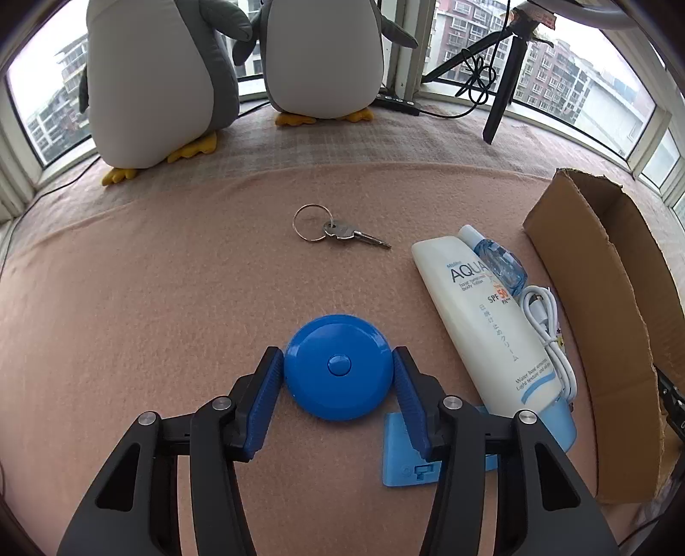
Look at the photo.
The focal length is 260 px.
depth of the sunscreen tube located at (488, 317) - 11 cm
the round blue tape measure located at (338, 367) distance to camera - 11 cm
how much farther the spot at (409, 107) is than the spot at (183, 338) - 13 cm
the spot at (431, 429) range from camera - 7 cm
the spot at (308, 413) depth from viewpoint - 11 cm
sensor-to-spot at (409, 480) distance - 9 cm
